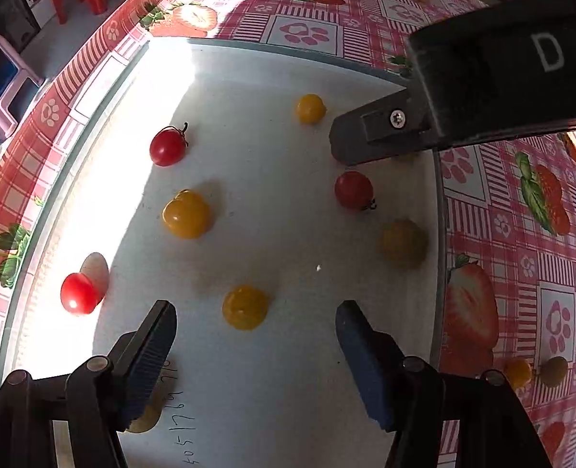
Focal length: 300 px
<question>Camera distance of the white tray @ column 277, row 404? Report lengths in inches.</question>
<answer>It's about 5.1 inches away.</answer>
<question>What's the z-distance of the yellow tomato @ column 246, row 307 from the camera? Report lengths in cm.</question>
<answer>About 12.7 centimetres.</answer>
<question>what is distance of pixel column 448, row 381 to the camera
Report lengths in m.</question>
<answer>Close to 0.072 metres.</answer>
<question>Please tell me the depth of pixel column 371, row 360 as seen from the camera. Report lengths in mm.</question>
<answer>Maybe 80 millimetres.</answer>
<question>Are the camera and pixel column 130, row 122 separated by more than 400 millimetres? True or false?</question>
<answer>false</answer>
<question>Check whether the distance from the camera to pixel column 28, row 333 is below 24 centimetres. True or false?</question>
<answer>true</answer>
